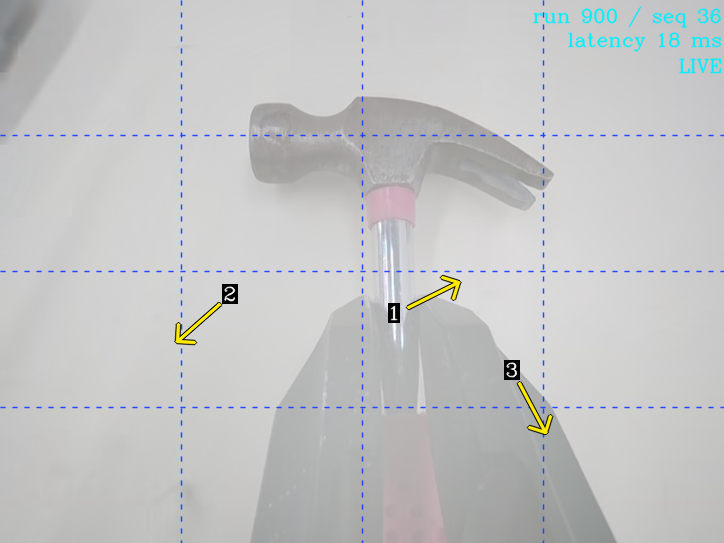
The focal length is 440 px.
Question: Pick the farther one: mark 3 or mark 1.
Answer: Mark 1 is deeper.

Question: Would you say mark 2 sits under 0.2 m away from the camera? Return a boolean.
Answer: true

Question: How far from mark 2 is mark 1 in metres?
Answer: Just about 0.072 m.

